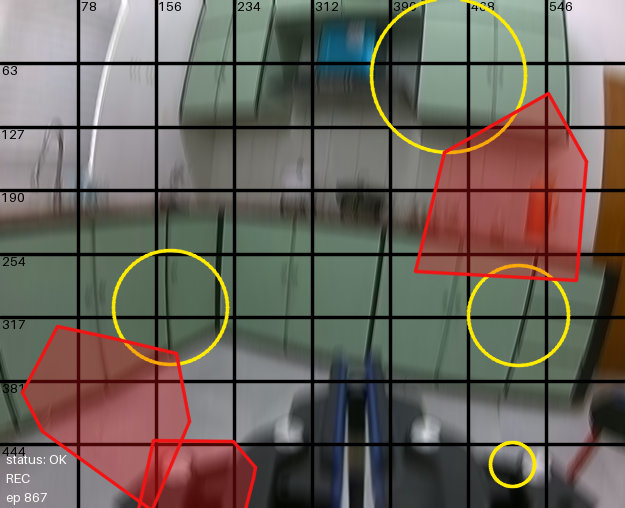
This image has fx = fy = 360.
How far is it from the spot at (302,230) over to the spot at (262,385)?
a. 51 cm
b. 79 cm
b
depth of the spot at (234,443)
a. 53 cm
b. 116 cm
b
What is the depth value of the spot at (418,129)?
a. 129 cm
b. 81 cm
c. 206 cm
c
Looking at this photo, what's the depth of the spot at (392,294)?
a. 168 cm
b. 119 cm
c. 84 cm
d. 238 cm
a
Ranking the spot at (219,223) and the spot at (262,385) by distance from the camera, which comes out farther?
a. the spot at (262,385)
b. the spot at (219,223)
b
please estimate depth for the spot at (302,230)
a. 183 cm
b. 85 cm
a
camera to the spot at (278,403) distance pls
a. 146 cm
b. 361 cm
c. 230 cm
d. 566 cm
a
